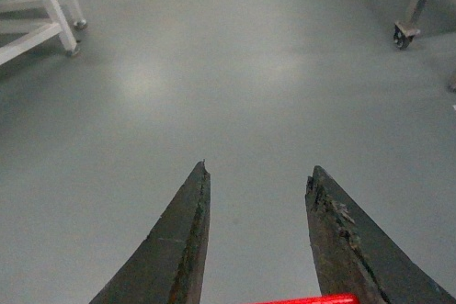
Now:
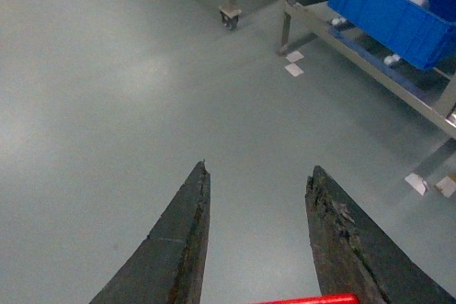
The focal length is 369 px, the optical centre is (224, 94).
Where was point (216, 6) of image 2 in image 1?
[391, 20]
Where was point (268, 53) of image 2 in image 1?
[436, 85]
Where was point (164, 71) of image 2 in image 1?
[318, 70]
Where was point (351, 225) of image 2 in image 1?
on the gripper
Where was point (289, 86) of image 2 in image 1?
[452, 128]
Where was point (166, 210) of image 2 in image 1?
on the gripper
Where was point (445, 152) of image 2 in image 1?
out of view
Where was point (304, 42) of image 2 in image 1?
out of view
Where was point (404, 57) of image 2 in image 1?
out of view
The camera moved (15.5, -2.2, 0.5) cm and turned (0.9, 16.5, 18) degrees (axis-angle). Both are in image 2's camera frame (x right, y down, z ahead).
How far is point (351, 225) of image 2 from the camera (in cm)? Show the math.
Same point in image 1: it moves with the camera, so can't triangulate
Estimated depth ≈ 7.5 cm
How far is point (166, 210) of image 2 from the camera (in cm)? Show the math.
Same point in image 1: it moves with the camera, so can't triangulate
Estimated depth ≈ 7.9 cm
